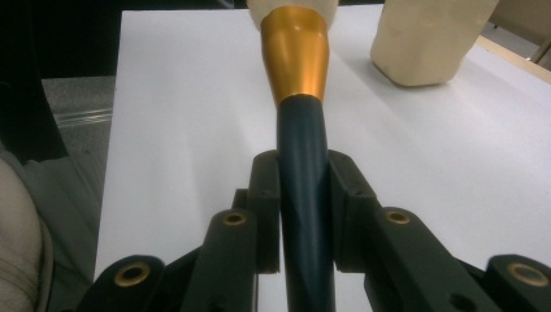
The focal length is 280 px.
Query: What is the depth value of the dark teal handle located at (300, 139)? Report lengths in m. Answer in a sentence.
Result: The dark teal handle located at (300, 139) is at a depth of 0.084 m.
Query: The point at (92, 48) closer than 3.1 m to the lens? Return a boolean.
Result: true
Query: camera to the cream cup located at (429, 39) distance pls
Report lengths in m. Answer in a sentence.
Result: The cream cup located at (429, 39) has a depth from the camera of 0.267 m.
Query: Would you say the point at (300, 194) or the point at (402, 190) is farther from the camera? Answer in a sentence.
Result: Of the point at (300, 194) and the point at (402, 190), the camera is farther from the point at (402, 190).
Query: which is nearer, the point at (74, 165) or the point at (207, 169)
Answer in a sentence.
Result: From the camera's viewpoint, the closer of the point at (74, 165) and the point at (207, 169) is the point at (207, 169).
